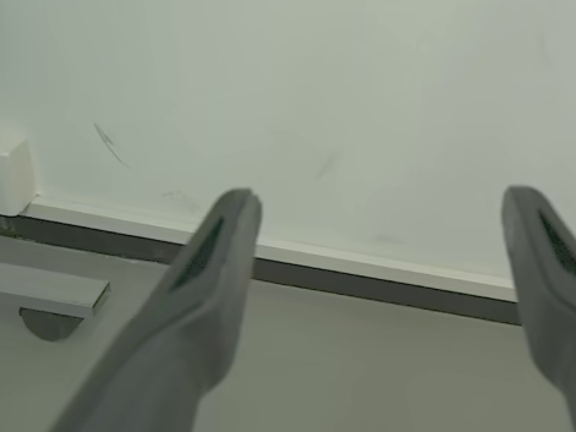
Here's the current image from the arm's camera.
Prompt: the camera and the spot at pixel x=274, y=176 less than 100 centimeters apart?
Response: yep

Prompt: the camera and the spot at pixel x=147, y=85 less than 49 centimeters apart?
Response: nope

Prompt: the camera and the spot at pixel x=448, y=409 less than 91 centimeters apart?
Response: yep

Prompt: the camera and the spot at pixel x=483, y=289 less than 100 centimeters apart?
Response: yep

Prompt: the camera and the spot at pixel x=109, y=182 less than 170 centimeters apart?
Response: yep

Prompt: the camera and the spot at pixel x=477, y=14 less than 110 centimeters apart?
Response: yep

